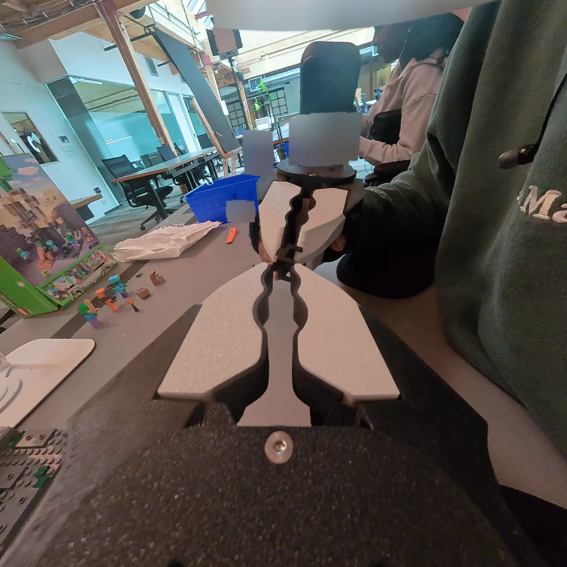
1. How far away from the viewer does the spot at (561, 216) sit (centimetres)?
13.1 centimetres.
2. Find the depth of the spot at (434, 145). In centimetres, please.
29.8 centimetres.
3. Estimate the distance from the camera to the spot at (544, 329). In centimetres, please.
14.2 centimetres.
